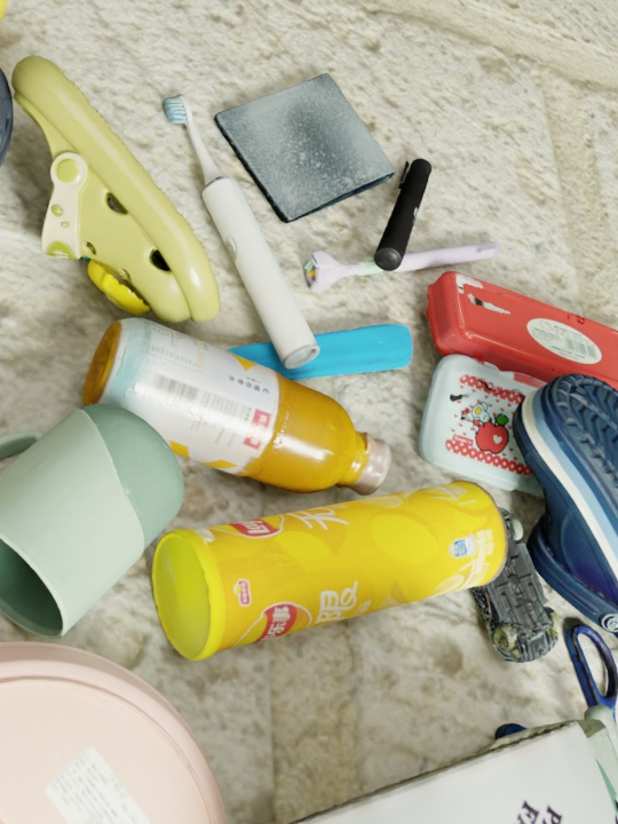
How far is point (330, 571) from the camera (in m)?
0.586
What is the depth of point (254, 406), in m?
0.598
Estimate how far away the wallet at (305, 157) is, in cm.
77.7
